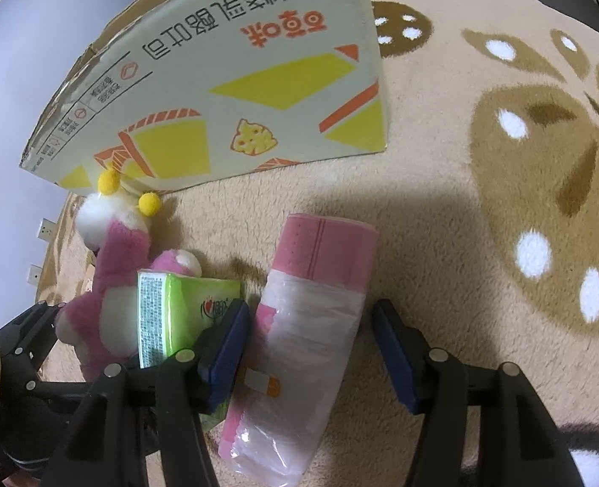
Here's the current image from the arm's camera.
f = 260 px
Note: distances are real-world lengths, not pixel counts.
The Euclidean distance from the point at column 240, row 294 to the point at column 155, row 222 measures 10 centimeters.
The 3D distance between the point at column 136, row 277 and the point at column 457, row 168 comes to 18 centimeters.
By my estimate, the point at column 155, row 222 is 17 centimeters from the camera.
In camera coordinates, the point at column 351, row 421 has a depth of 10 centimeters.
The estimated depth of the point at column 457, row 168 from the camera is 11 centimeters.
